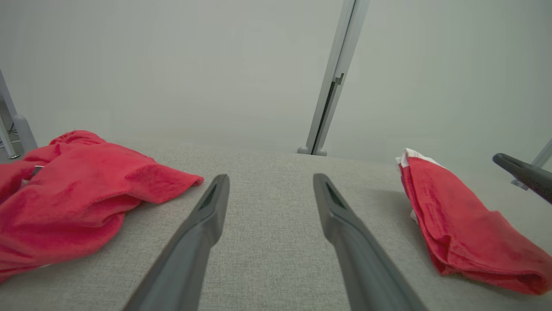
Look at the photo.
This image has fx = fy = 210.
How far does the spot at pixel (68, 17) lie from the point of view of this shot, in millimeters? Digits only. 510
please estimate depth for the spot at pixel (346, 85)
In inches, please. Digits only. 26.2
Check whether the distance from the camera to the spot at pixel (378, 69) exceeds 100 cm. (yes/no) No.
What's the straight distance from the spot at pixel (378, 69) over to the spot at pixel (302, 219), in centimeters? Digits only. 59.9
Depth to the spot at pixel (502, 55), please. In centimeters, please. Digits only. 63.9
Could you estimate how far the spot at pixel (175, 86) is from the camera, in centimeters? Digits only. 62.6
